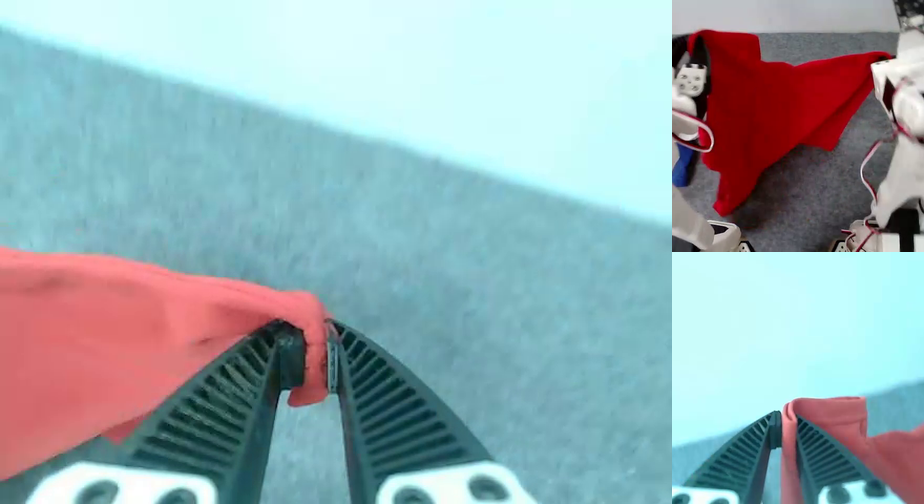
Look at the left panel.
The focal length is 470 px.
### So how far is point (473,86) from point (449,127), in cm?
~5.4 centimetres

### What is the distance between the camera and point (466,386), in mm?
It's 418 millimetres away.

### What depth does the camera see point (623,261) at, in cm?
Close to 53.0 centimetres.

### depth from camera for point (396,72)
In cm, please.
Approximately 44.1 centimetres.

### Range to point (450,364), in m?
Roughly 0.424 metres.

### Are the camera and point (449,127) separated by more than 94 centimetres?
nope

